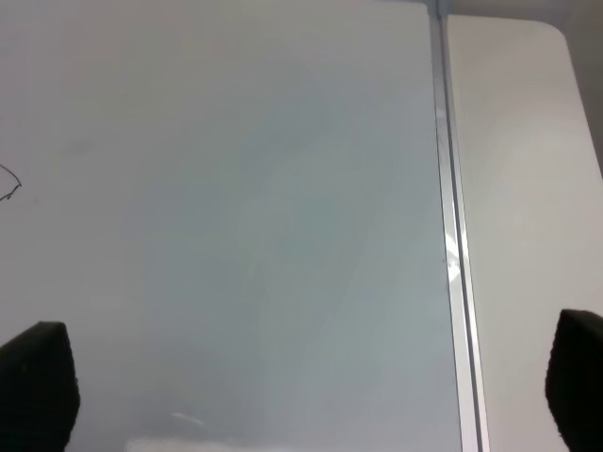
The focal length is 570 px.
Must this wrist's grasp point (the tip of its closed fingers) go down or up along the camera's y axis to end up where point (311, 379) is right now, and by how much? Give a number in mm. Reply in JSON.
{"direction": "down", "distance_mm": 73}

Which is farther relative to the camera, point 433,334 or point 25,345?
point 433,334

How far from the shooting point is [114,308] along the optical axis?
0.412 metres

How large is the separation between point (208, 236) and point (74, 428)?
16.6 centimetres

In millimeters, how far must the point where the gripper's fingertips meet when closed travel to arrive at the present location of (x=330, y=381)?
277

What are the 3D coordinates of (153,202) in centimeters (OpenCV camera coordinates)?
(-12.4, -2.0, 47.3)

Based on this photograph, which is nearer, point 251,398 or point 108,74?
point 251,398

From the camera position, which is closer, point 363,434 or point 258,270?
point 363,434

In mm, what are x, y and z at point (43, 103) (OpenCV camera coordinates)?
(-241, -115, 539)

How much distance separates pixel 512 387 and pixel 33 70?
1.685 feet

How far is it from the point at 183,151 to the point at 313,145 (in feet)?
0.383

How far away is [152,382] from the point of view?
1.245 ft

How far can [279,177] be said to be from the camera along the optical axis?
0.499 m

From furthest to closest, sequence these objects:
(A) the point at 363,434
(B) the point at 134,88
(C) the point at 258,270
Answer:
1. (B) the point at 134,88
2. (C) the point at 258,270
3. (A) the point at 363,434

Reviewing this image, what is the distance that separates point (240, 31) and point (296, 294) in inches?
13.20

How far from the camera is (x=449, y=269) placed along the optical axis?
44.8cm

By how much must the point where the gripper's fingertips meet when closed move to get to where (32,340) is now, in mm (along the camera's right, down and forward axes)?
(-52, -9, -15)

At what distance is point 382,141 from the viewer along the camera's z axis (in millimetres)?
532

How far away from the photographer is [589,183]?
0.512 meters

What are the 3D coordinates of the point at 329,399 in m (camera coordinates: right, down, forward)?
(0.017, 0.114, 0.379)

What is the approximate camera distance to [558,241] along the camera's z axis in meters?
0.470

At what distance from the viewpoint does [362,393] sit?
15.07 inches

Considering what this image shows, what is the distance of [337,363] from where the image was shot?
0.395m

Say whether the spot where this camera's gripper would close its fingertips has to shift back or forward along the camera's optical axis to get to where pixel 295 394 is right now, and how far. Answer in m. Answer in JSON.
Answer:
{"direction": "forward", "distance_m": 0.260}

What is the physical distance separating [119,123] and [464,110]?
0.328 metres

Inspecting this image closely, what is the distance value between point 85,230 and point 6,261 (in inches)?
2.33

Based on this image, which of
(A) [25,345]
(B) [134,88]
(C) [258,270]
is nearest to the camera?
(A) [25,345]
